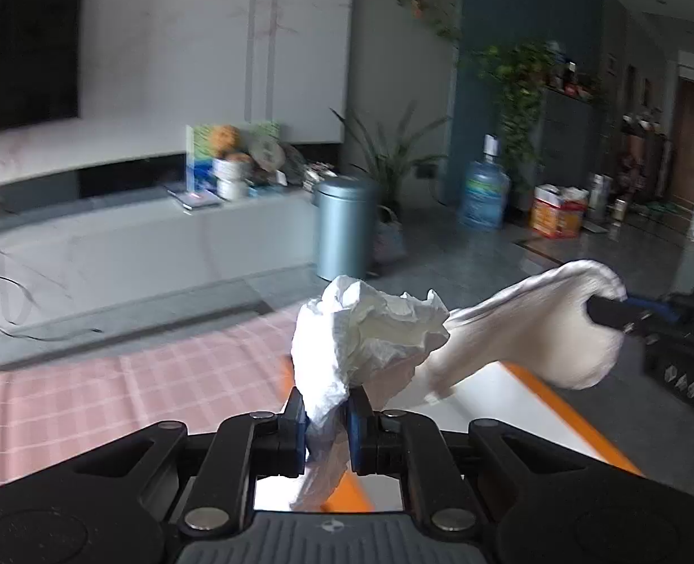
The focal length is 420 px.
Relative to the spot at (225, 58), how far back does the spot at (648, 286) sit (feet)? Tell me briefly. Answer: That's about 1.8 feet.
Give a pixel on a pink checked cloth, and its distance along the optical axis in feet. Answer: (47, 399), 1.3 feet
